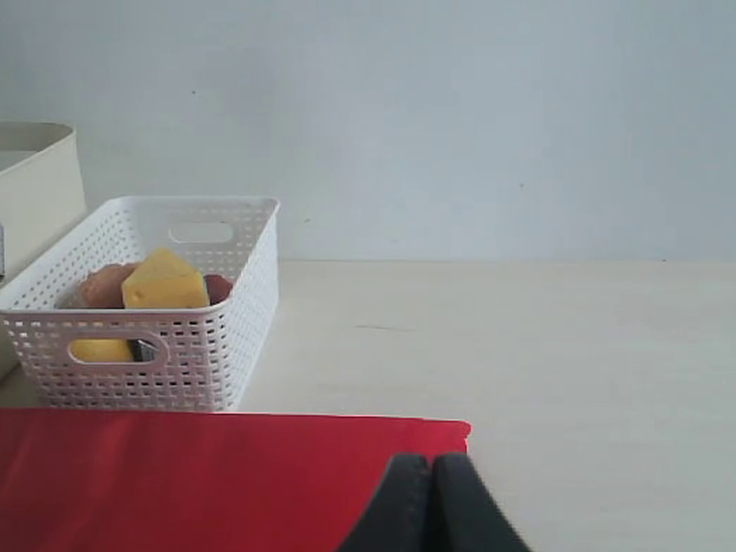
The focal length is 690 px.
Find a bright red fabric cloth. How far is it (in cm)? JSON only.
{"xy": [144, 537], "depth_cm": 36.7}
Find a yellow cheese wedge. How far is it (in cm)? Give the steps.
Location: (164, 281)
Edges: (127, 278), (203, 278)
Size in the image = 203 - 127 = 76 px
True size ≈ 4.9 cm
Depth = focal length · true size / size in the image = 690 · 4.9 / 76 = 44.5 cm
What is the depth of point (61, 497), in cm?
39.2
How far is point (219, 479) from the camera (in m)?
0.402
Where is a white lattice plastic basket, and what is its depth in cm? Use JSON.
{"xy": [207, 349], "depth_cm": 43.7}
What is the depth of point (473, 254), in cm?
70.7
